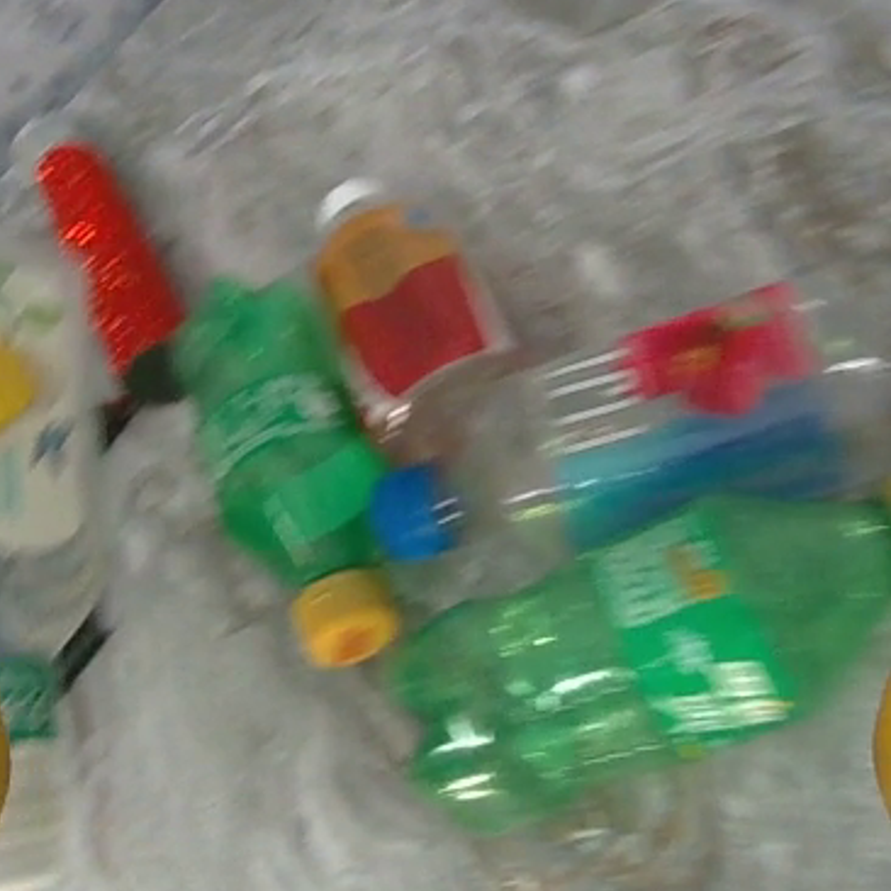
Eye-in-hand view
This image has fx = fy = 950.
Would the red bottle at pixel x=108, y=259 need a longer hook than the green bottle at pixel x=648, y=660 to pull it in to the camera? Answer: Yes.
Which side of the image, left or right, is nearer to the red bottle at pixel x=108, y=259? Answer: Left.
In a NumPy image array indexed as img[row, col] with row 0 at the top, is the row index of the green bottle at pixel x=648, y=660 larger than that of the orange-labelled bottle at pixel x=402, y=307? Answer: Yes.
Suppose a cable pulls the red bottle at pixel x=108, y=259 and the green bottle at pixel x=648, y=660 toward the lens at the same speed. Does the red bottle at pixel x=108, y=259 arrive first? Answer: No.
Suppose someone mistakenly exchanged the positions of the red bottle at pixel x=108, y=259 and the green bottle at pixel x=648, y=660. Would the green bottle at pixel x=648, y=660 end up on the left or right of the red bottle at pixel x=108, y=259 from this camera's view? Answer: Left.
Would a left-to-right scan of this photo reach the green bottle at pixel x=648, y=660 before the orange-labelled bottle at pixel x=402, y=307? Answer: No.
